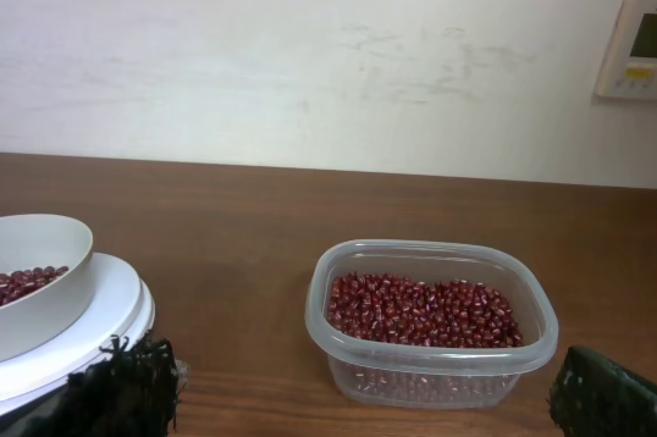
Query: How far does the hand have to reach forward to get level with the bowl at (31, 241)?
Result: 19.0 centimetres
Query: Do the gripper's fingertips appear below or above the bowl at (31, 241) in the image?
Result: below
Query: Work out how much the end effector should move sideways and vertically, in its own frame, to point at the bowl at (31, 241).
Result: 26.0 centimetres left; 7.0 centimetres down
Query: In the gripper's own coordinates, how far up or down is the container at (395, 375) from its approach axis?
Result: 11.7 centimetres down
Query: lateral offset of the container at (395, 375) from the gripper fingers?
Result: 1.4 centimetres right
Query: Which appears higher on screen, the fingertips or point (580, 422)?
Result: the fingertips
